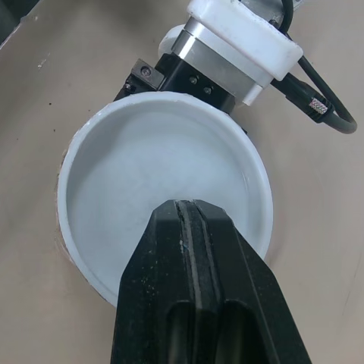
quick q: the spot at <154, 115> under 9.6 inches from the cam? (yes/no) Yes.
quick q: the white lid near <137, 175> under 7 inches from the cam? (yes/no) Yes.
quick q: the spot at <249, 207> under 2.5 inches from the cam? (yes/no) No.
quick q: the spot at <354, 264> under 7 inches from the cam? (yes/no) No.
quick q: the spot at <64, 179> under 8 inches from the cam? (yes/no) Yes.
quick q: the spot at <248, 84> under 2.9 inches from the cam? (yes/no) No.
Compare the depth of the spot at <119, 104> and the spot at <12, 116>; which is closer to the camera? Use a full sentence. Measured from the camera, the closer of the spot at <119, 104> and the spot at <12, 116> is the spot at <119, 104>.
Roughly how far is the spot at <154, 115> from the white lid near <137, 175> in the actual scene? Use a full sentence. In the real scene, the spot at <154, 115> and the white lid near <137, 175> are separated by 0.8 inches, point to point.
